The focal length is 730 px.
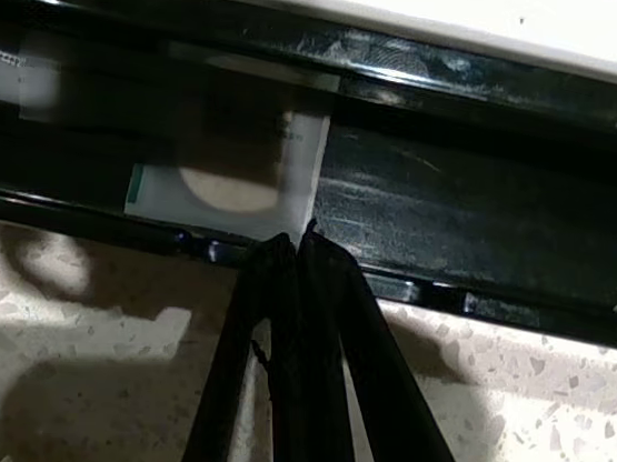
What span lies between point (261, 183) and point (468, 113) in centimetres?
4.9

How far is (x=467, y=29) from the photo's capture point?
108mm

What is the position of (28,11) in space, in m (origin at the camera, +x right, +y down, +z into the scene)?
(-0.041, -0.032, 0.105)

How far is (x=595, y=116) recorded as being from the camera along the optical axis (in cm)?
10.9

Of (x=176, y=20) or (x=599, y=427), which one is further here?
(x=599, y=427)

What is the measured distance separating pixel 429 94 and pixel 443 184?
0.165 ft

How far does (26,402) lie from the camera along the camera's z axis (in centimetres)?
15.5

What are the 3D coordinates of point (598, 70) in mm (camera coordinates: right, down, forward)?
(41, -23, 110)

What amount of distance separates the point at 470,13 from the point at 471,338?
0.09 meters

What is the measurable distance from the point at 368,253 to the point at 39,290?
0.07 m

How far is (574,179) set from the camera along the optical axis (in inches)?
6.31

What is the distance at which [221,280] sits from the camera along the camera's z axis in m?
0.16

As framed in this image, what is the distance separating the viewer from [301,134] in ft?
0.49

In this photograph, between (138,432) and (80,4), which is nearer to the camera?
(80,4)

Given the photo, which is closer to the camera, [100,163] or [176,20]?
[176,20]

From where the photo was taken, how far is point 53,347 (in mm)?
157

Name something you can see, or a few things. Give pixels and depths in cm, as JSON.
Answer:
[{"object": "green label", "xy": [135, 188], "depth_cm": 14.5}]

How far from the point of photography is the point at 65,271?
15.9cm
